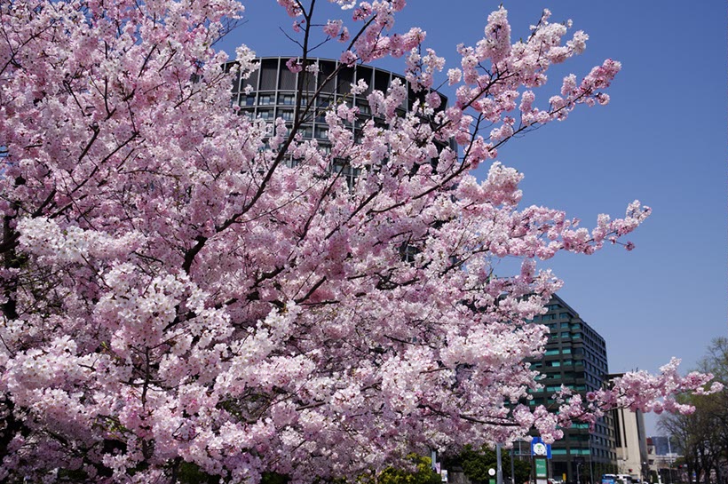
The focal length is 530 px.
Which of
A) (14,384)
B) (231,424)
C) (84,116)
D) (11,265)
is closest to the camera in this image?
(14,384)

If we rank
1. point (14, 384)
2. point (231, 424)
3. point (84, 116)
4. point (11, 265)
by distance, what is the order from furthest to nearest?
1. point (11, 265)
2. point (84, 116)
3. point (231, 424)
4. point (14, 384)

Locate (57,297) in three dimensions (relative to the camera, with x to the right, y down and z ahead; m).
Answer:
(-4.35, 0.79, 7.56)

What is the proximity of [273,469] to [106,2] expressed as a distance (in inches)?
275

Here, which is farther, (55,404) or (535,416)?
(535,416)

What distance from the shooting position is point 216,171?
249 inches

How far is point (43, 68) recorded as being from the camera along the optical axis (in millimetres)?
6285

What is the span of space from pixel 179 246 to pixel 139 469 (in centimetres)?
317

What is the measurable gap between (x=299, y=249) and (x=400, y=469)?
1464 centimetres

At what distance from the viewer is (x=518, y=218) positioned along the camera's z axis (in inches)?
424

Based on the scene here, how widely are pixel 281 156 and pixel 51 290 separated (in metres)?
5.03

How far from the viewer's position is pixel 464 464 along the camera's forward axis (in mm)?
51594

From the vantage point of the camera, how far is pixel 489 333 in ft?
17.8

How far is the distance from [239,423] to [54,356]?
1717 millimetres

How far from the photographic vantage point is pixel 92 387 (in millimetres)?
4758

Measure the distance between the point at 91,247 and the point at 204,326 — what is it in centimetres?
107

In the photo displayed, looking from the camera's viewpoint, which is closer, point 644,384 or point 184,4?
point 184,4

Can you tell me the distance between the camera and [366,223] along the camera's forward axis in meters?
6.92

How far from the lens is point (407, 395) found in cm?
508

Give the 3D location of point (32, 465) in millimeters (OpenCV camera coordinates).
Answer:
(-4844, 3269, 7781)

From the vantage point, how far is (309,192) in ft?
25.3

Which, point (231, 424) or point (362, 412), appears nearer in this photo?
point (231, 424)

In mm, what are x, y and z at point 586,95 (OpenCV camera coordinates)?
(2938, -1935, 7035)
